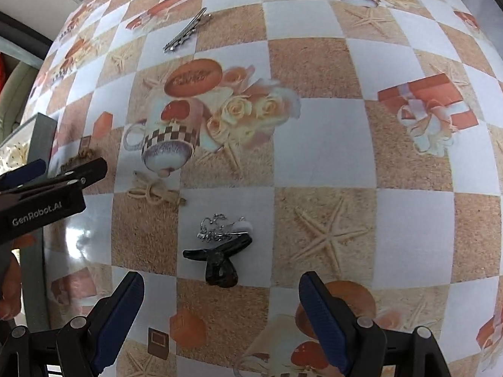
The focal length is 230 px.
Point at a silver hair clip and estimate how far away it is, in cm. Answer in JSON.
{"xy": [213, 231], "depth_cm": 15.3}
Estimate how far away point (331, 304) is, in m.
0.082
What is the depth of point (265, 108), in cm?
14.7
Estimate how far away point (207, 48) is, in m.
0.168
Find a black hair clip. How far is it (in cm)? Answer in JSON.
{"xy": [221, 273], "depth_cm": 13.4}
